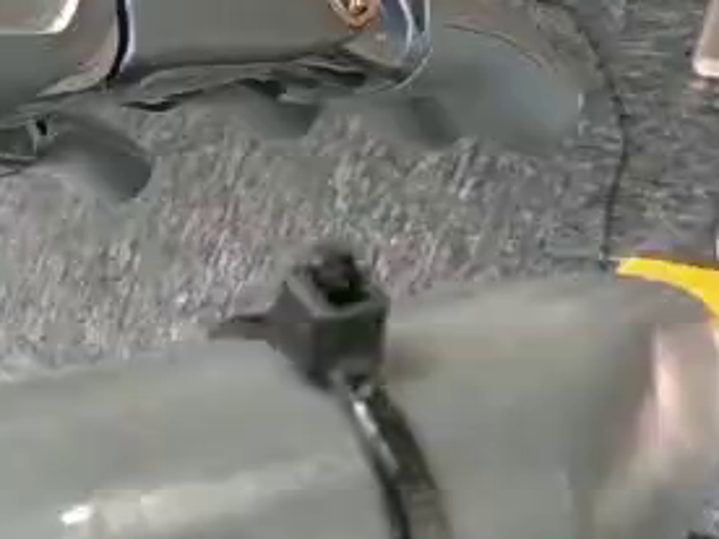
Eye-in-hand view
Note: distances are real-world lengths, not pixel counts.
distance between the point at 535,188 and the point at 48,259 = 34 cm
estimated depth of the point at 535,188 = 60 cm
the point at 287,175 to the point at 488,246 straight line = 14 cm
the point at 48,259 range from camera = 75 cm
the point at 488,246 z distance from camera = 60 cm
estimated depth of the point at 287,175 = 68 cm
